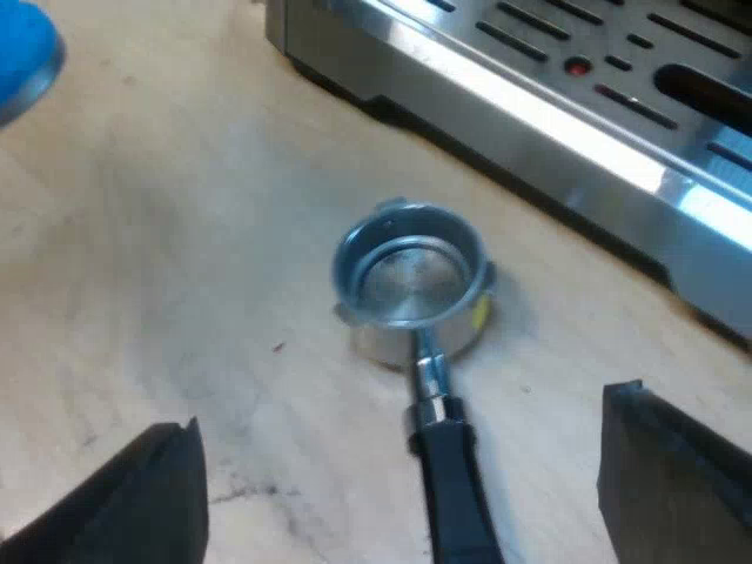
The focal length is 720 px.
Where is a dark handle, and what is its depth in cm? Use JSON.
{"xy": [463, 537], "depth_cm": 23.2}
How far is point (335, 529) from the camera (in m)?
0.263
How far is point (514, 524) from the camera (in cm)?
25.9
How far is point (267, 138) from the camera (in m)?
0.361
